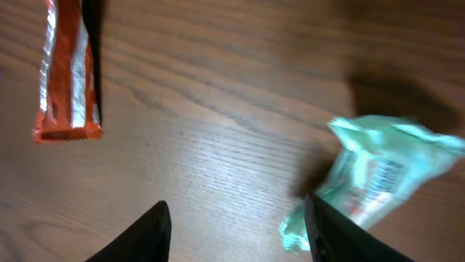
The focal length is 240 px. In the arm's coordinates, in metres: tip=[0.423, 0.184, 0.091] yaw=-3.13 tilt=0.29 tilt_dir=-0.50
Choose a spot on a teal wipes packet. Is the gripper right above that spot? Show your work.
Teal wipes packet: at (394, 155)
Where the gripper would land: (262, 139)
Offset right in the picture ≈ 0.075 m
Offset up in the picture ≈ 0.012 m (measured parallel to the ground, though from here the point appears below the landing spot)
Picture right, in the arm's axes = (cos(yaw), sin(yaw)) = (cos(-3.13), sin(-3.13)) = (-1.000, -0.012)
Picture up, in the arm's axes = (-sin(yaw), cos(yaw)) = (0.012, -1.000)
Move = offset right × picture right + offset up × picture up = 0.075 × (-1.000, -0.012) + 0.012 × (0.012, -1.000) = (-0.075, -0.013) m
Goal = tip + move = (0.423, 0.184) + (-0.075, -0.013) = (0.348, 0.171) m
Length of the move = √((-0.075)² + (-0.013)²) = 0.076 m
Lined up (within 0.02 m)? 0.076 ≥ 0.02, so no
